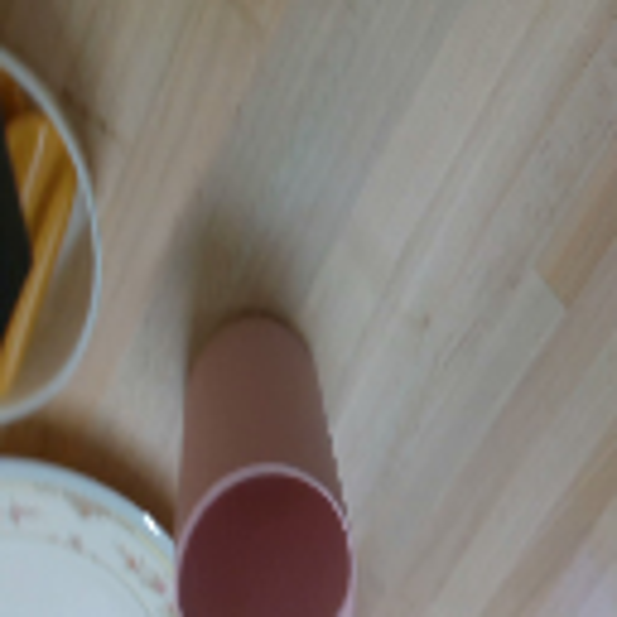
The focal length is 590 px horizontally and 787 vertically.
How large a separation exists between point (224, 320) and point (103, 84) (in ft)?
0.31

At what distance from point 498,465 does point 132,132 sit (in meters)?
0.23

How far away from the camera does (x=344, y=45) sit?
0.26 m

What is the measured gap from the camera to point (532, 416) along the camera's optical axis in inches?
12.74

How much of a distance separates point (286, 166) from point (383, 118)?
47 millimetres

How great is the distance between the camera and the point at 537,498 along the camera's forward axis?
1.115 feet

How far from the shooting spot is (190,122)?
0.26 m

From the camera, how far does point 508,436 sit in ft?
1.07

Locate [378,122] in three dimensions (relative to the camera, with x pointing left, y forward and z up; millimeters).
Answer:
(-31, 271, 63)

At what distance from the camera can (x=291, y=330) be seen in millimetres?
293

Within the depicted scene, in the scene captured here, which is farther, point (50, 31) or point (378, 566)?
point (378, 566)

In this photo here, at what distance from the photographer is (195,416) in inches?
9.83

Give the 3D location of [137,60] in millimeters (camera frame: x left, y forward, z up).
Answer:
(72, 251, 77)

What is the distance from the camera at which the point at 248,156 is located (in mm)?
268

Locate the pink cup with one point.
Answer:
[262, 494]

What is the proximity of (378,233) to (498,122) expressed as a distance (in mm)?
67
